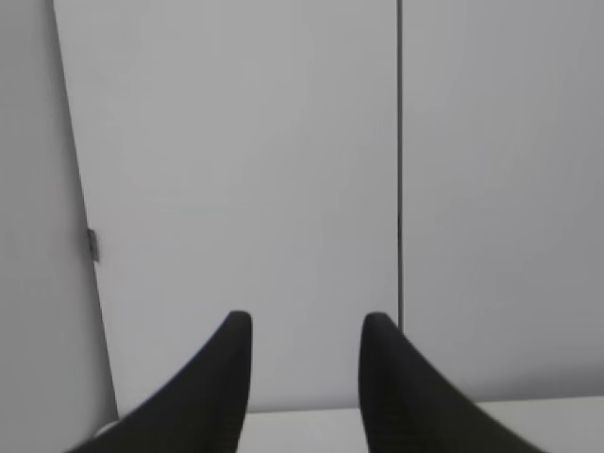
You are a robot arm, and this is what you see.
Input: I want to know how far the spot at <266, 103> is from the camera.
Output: 52.6 cm
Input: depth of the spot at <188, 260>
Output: 57.7 cm
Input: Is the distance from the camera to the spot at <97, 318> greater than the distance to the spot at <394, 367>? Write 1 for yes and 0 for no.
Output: 1
